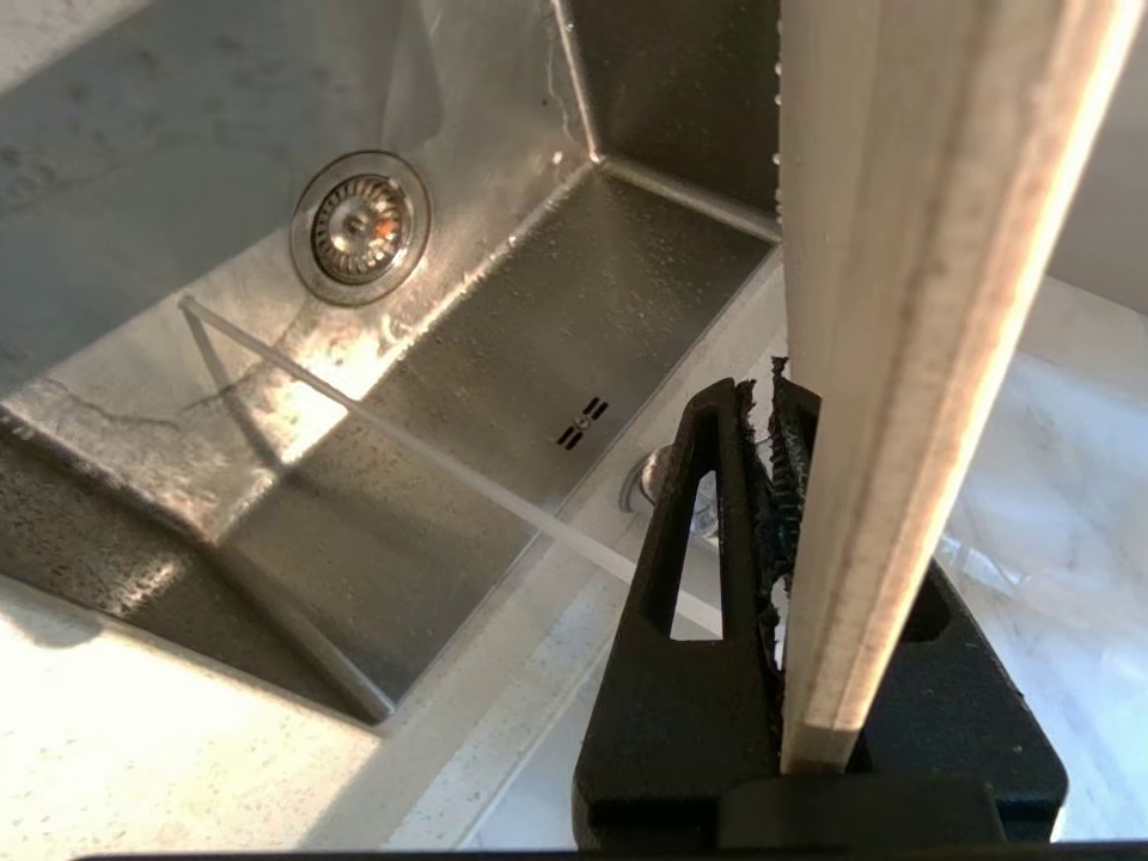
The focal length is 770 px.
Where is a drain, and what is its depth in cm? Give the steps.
Location: (364, 207)
Opposite edges: (360, 152), (360, 304)
Apparent size = 304 - 152 = 152 px
True size ≈ 11.2 cm
Depth = focal length × true size / apparent size = 770 × 11.2 / 152 = 56.7 cm
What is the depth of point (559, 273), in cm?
67.6
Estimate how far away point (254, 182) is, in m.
0.477
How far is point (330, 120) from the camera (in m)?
0.499
